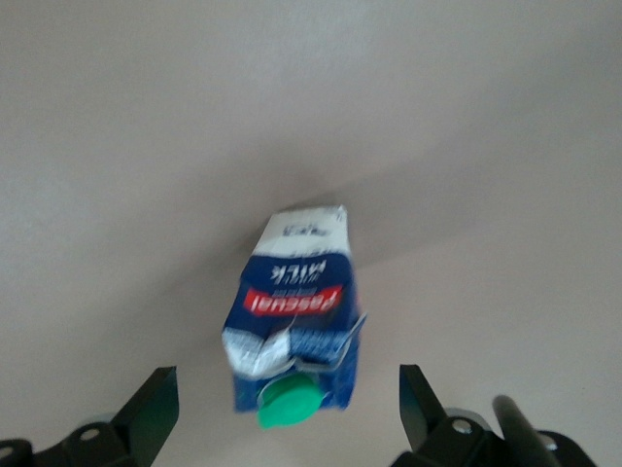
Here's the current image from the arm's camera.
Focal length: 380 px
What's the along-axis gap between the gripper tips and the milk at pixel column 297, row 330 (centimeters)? 2.4cm in the pointing direction.
